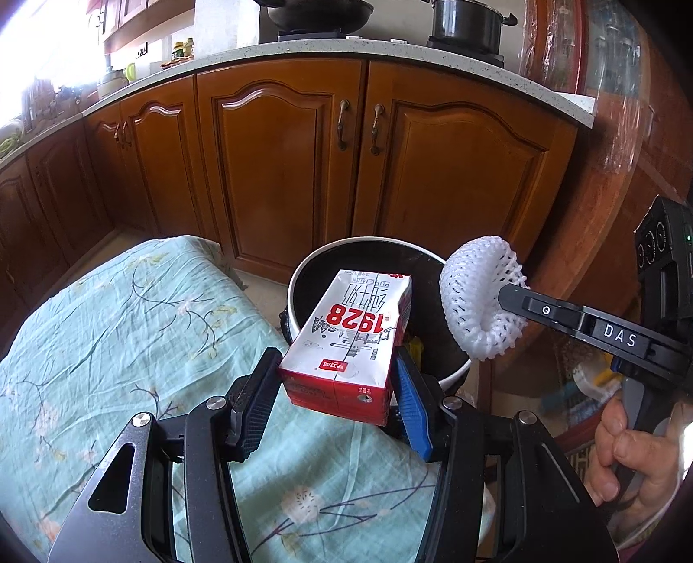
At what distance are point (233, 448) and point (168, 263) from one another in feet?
1.072

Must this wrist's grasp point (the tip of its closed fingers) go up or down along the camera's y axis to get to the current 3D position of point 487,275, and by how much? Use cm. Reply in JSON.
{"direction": "up", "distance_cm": 4.1}

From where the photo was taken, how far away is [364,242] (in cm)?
32.7

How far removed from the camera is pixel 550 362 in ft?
1.485

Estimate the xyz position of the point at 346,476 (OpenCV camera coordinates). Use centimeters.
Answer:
(1.0, 14.3, 16.3)

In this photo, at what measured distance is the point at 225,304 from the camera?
0.892 feet

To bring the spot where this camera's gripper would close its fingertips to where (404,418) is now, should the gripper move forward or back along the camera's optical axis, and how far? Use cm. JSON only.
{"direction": "back", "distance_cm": 4.1}

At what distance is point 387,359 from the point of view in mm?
106

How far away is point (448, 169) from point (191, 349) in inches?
21.82

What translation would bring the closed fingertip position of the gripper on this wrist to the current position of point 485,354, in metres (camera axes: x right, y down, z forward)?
(0.101, 0.011, 0.022)

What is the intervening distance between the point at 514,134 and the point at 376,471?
1.937 feet

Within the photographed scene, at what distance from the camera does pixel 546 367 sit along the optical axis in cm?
48.4

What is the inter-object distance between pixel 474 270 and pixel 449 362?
0.158m

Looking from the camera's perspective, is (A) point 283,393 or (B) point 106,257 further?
(B) point 106,257

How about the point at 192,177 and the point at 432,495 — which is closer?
the point at 432,495

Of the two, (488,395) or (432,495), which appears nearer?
(432,495)

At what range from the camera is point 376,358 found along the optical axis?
0.107 m

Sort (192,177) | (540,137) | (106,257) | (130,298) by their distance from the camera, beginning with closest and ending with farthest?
1. (130,298)
2. (540,137)
3. (192,177)
4. (106,257)

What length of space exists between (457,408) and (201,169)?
856mm

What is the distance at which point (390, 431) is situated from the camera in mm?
209

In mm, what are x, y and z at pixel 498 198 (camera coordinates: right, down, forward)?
(362, -189, 483)

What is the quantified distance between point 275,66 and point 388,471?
0.700 m

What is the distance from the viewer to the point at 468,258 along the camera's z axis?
161mm

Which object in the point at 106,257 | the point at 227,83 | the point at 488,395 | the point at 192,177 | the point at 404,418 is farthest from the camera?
the point at 106,257

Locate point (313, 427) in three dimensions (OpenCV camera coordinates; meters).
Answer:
(-0.016, 0.112, 0.189)

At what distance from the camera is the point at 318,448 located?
0.175 meters

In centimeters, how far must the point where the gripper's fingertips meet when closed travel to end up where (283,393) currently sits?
10.5
